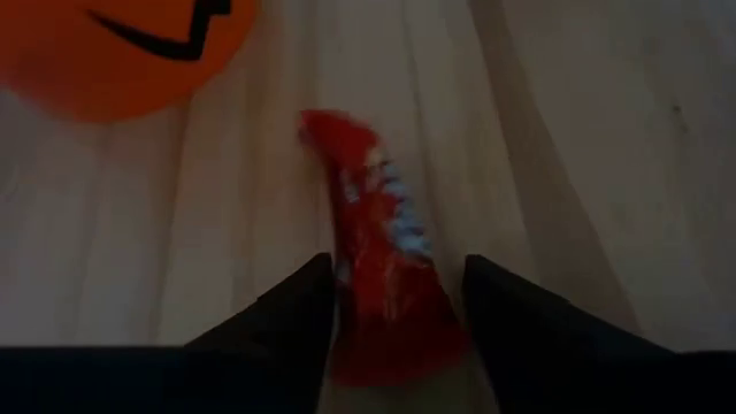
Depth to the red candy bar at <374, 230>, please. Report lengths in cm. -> 10.1 cm
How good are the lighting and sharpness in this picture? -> The picture is dim and rather blurry.
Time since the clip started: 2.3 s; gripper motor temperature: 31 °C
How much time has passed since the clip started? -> 2.3 s
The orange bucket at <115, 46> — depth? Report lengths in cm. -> 11.8 cm
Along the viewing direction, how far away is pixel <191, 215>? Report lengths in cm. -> 14.0 cm
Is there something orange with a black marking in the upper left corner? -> Yes
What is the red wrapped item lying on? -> A pale wooden surface
